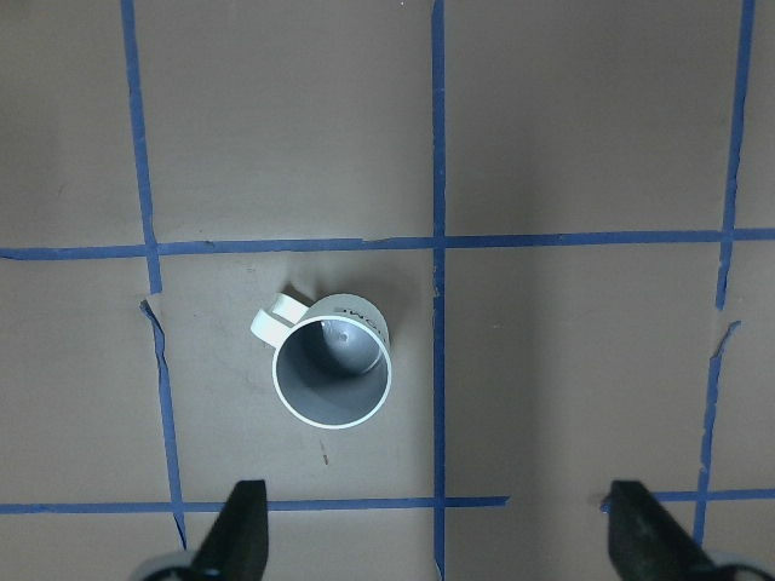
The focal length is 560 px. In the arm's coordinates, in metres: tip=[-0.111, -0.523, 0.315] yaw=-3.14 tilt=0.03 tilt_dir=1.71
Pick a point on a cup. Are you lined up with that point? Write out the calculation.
Cup: at (332, 368)
Spot straight below the gripper: (406, 305)
Gap right in the picture ≈ -0.064 m
Gap up in the picture ≈ -0.054 m
Picture right, in the arm's axes = (cos(yaw), sin(yaw)) = (cos(-3.14), sin(-3.14)) = (-1.000, -0.002)
Picture up, in the arm's axes = (-sin(yaw), cos(yaw)) = (0.002, -1.000)
Move = gap right × picture right + gap up × picture up = -0.064 × (-1.000, -0.002) + (-0.054) × (0.002, -1.000) = (0.064, 0.054) m
Target = tip + move = (-0.111, -0.523) + (0.064, 0.054) = (-0.047, -0.469) m
Length of the move = √(0.064² + 0.054²) = 0.084 m
Lined up (within 0.02 m)? 0.084 ≥ 0.02, so no
